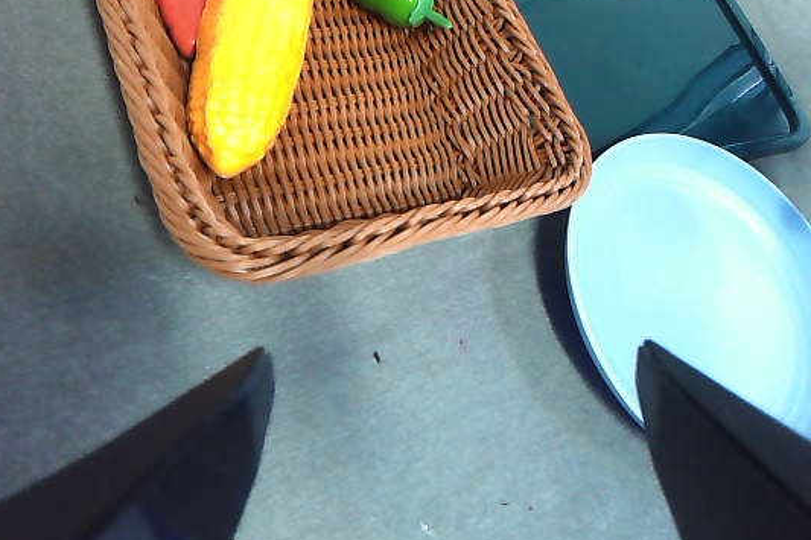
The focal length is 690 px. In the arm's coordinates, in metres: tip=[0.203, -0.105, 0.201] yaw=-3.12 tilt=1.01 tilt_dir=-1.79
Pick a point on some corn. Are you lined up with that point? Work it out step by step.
Corn: at (251, 41)
Going straight down, the gripper lands at: (287, 536)
Error right in the picture ≈ -0.051 m
Error up in the picture ≈ 0.177 m
Picture right, in the arm's axes = (cos(yaw), sin(yaw)) = (cos(-3.12), sin(-3.12)) = (-1.000, -0.022)
Picture up, in the arm's axes = (-sin(yaw), cos(yaw)) = (0.022, -1.000)
Move = error right · picture right + error up · picture up = -0.051 · (-1.000, -0.022) + 0.177 · (0.022, -1.000) = (0.055, -0.176) m
Goal = tip + move = (0.203, -0.105) + (0.055, -0.176) = (0.258, -0.281) m
Distance to move = √(0.055² + (-0.176)²) = 0.184 m
Lined up (within 0.02 m)? 0.184 ≥ 0.02, so no
